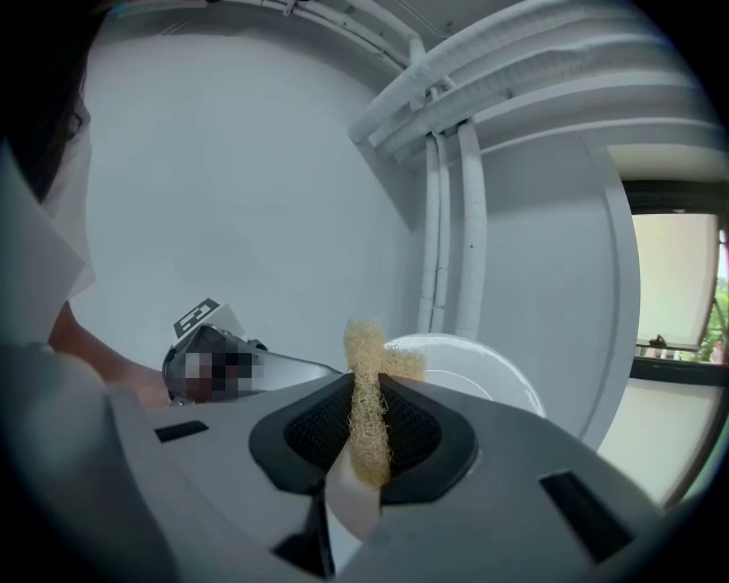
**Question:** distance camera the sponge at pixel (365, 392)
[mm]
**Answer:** about 98 millimetres

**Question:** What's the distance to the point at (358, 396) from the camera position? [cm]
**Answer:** about 9.8 centimetres

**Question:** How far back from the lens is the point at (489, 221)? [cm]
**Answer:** about 68.0 centimetres

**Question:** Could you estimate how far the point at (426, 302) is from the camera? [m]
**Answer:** about 0.700 metres

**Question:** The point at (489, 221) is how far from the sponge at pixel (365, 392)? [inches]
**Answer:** about 36.1 inches

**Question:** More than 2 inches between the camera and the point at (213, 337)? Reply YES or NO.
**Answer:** YES

